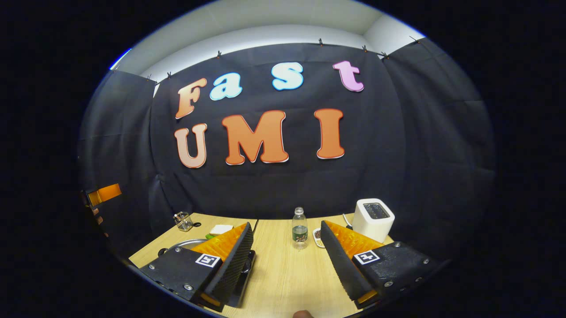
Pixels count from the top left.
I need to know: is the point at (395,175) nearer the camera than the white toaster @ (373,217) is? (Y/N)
N
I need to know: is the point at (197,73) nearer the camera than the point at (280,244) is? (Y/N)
N
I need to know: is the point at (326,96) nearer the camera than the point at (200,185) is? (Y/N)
Y
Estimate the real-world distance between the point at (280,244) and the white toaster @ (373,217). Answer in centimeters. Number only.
41.7
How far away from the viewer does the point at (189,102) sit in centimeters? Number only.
76.5
